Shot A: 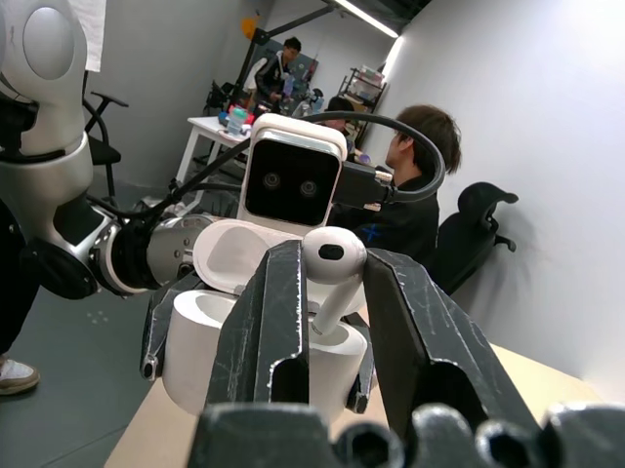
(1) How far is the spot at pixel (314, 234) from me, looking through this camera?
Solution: 103 millimetres.
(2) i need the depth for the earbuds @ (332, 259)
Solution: 99 millimetres.
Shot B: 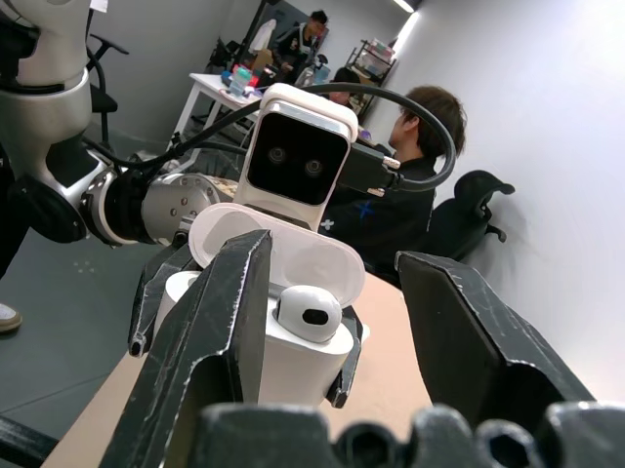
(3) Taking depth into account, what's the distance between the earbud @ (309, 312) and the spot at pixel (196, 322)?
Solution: 49 millimetres.
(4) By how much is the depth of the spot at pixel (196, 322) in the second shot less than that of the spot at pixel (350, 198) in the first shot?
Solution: 133 millimetres.
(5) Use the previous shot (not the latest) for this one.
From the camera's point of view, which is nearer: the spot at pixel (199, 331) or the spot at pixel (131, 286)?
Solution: The spot at pixel (199, 331).
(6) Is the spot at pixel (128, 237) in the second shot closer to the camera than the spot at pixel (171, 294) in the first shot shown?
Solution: No.
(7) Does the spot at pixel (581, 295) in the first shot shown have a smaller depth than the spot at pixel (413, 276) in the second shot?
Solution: No.
